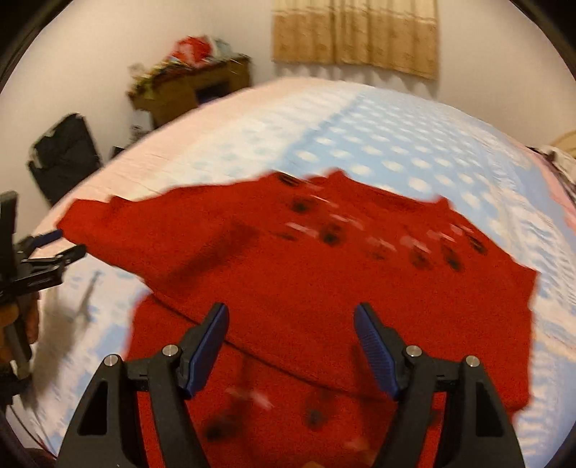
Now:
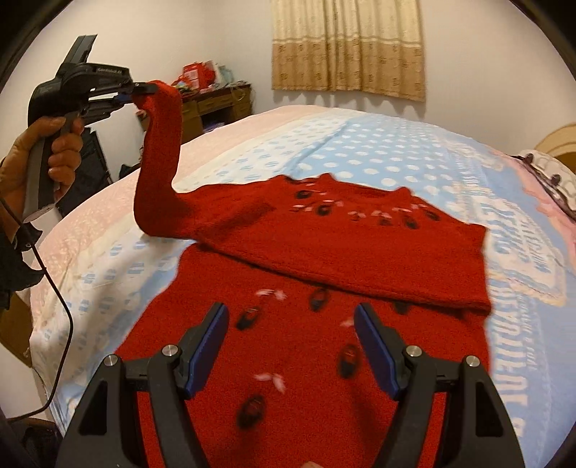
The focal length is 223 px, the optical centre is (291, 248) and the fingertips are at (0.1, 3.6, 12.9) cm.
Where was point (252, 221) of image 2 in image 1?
[234, 258]
